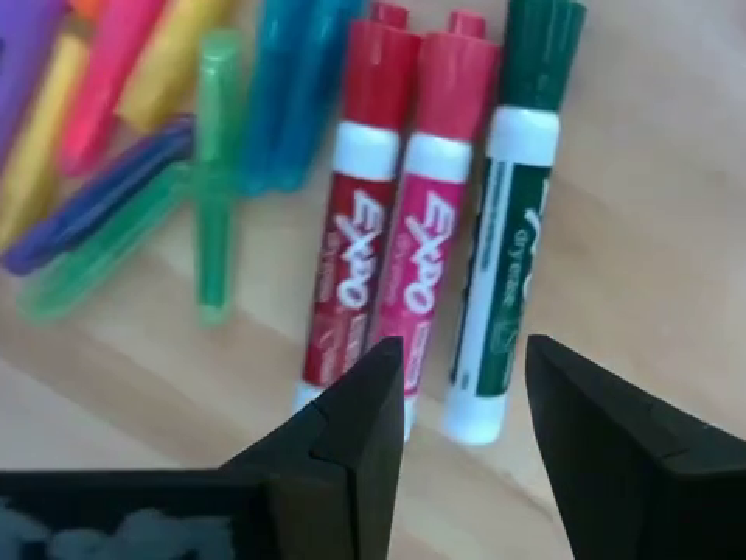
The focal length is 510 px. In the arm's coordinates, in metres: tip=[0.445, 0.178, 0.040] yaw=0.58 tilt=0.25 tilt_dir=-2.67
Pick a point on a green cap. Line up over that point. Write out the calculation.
Green cap: pixel (536, 45)
Spot straight below the gripper: (491, 315)
Error right in the picture ~ 0.008 m
Error up in the picture ~ 0.064 m
Picture right, in the arm's axes = (cos(yaw), sin(yaw)) = (cos(0.58), sin(0.58)) = (0.836, 0.548)
Picture up, in the arm's axes = (-sin(yaw), cos(yaw)) = (-0.548, 0.836)
Move = error right * picture right + error up * picture up = 0.008 * (0.836, 0.548) + 0.064 * (-0.548, 0.836) = (-0.028, 0.058) m
Target = tip + move = (0.445, 0.178) + (-0.028, 0.058) = (0.417, 0.236) m
Length of the move = sqrt((-0.028)**2 + 0.058**2) = 0.064 m
Lined up before moving (within 0.02 m)? 0.064 >= 0.02, so no
